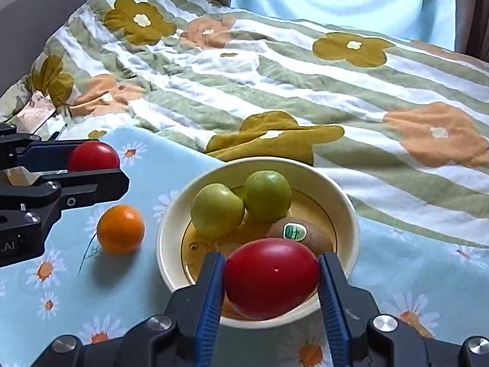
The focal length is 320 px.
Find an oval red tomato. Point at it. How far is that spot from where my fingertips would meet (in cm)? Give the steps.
Where the fingertips would meet: at (271, 270), depth ≈ 12.9 cm
Oval red tomato: at (272, 274), depth ≈ 10.2 cm
Forward = object depth - fingertip depth = 10.2 - 12.9 = -2.7 cm
Right of the fingertips ≈ 0.0 cm
Down from the fingertips ≈ -0.6 cm
Straight-line distance = √(forward² + right² + down²) = √((-2.7)² + 0.0² + (-0.6)²) = 2.8 cm
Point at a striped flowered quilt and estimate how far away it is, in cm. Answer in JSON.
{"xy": [438, 143], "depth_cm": 67.1}
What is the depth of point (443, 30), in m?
1.20
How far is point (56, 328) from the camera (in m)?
0.27
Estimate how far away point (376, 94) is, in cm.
82.8
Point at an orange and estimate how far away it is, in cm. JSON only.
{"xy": [120, 229], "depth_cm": 30.8}
